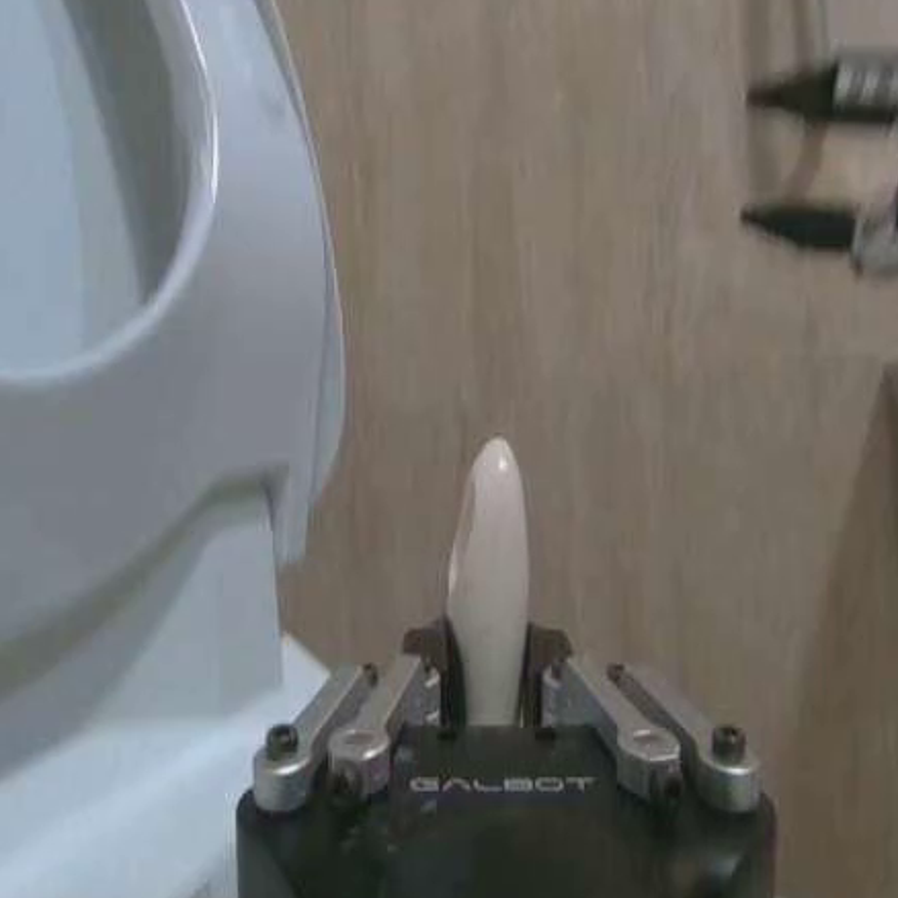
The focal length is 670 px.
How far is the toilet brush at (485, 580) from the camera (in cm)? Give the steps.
Physical size: about 2.4 cm
Edges: (448, 579), (530, 583)
Apparent size = sqrt((530 - 448)^2 + (583 - 579)^2) = 82 px
Depth = focal length * physical size / apparent size = 670 * 2.4 / 82 = 19.6 cm
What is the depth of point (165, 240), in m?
0.293
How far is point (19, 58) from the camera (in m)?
0.287
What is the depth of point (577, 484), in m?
0.605
